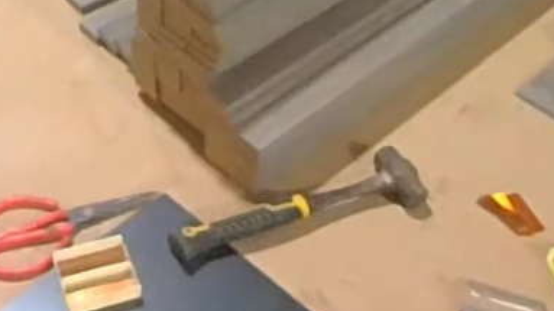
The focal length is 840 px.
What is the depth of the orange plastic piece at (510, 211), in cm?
89.6
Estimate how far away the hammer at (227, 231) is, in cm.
84.8
